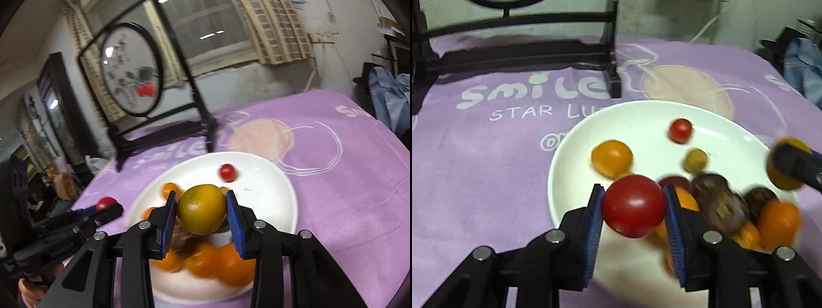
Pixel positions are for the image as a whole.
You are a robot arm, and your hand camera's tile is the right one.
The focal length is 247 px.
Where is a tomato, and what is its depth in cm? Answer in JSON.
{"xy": [634, 211], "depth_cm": 9.9}
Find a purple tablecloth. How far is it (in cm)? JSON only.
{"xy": [432, 194], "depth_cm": 18.5}
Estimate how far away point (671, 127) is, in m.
0.296
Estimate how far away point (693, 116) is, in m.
0.319
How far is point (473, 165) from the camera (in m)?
0.227
